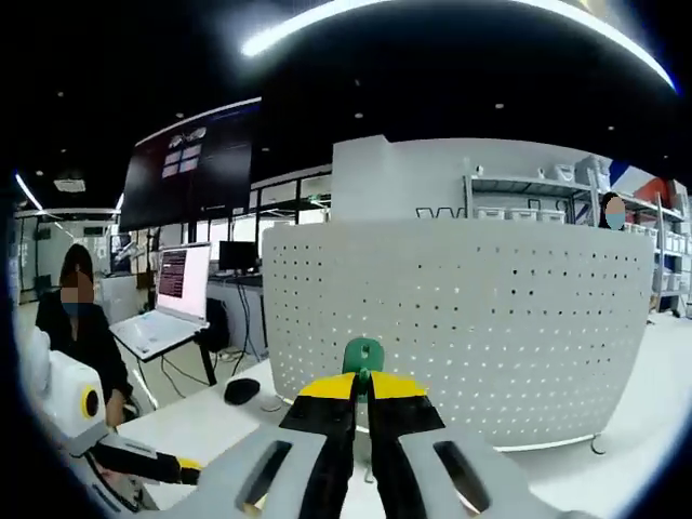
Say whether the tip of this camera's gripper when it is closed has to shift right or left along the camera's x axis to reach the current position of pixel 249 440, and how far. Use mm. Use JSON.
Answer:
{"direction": "left", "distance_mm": 44}

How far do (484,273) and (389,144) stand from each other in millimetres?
2940

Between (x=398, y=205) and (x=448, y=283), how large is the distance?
254.5 centimetres

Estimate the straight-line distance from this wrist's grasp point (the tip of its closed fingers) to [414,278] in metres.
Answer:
0.181

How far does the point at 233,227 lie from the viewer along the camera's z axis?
4624 millimetres

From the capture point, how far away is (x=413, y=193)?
260.6cm

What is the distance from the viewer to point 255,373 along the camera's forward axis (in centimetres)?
51.9

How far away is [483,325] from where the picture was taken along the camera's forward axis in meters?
0.256

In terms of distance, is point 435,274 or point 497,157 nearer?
point 435,274

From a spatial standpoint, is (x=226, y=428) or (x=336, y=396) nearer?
(x=336, y=396)

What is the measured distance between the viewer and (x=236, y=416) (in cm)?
33.6

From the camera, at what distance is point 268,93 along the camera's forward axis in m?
2.059

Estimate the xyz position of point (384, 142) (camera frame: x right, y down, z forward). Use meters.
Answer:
(0.340, -1.642, 2.729)

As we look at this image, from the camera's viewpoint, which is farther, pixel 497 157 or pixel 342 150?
pixel 342 150

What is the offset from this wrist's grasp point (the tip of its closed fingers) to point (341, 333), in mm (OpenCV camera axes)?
(-39, 52, 219)

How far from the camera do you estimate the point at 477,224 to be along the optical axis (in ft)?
0.833

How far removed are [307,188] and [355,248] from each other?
150.26 inches

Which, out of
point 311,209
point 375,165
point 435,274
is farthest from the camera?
point 311,209

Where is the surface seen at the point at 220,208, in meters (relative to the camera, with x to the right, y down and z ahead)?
(-0.348, -0.143, 0.484)

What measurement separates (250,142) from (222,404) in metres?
0.635

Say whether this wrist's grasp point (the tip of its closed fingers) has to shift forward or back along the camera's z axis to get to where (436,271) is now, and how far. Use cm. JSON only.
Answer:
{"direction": "forward", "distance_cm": 15.3}

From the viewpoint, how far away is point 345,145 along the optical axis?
2921 millimetres

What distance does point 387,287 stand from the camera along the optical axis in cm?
31.0

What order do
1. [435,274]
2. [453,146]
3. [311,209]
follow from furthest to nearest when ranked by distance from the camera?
1. [311,209]
2. [453,146]
3. [435,274]

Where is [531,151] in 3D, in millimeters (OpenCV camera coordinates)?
(2124, -1394, 1954)

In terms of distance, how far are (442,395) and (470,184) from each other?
207.4 centimetres

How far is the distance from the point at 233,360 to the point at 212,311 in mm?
589
